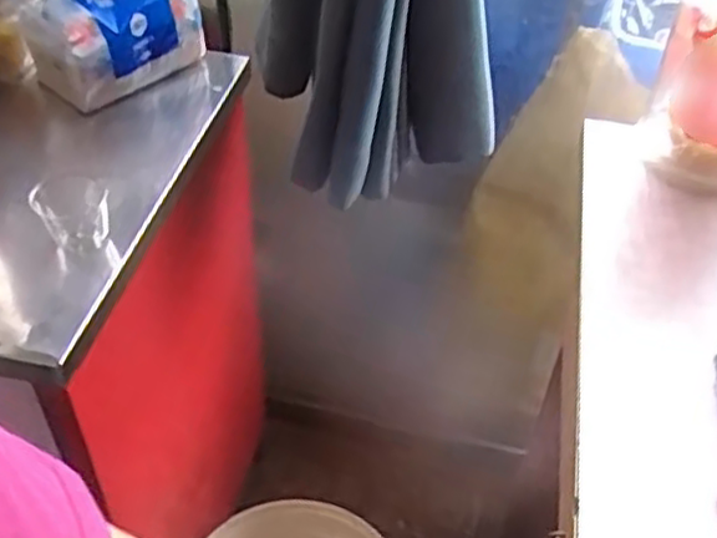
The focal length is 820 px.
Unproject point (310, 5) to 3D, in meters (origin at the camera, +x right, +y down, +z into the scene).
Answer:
(-0.043, -0.238, 0.744)

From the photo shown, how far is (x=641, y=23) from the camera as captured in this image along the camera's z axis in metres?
1.16

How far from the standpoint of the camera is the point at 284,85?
827 mm

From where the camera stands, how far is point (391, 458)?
129.1 cm

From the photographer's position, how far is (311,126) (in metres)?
0.81

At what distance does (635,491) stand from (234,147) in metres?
0.57

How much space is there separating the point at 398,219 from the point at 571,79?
0.46m

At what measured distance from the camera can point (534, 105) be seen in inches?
39.58

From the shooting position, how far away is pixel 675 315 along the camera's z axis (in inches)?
20.71

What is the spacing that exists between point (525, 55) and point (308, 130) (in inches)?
10.39

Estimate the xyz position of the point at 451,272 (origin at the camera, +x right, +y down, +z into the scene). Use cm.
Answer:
(15.5, 0.5, 137.7)

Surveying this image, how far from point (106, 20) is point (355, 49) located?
229 millimetres

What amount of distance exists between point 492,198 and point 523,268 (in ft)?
0.65

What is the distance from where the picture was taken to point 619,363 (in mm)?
499

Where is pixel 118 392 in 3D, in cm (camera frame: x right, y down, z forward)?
(-21.3, 11.0, 73.2)

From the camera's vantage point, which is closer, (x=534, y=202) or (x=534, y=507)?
(x=534, y=202)

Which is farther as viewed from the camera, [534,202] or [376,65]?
[534,202]

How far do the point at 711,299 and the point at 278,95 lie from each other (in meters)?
0.48

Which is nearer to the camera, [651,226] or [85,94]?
[651,226]

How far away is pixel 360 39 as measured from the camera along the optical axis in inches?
28.42

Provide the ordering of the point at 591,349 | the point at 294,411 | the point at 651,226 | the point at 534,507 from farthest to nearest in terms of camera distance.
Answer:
the point at 294,411, the point at 534,507, the point at 651,226, the point at 591,349

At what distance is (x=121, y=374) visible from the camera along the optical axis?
71.7 cm

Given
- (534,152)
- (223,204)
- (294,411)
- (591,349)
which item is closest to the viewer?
(591,349)
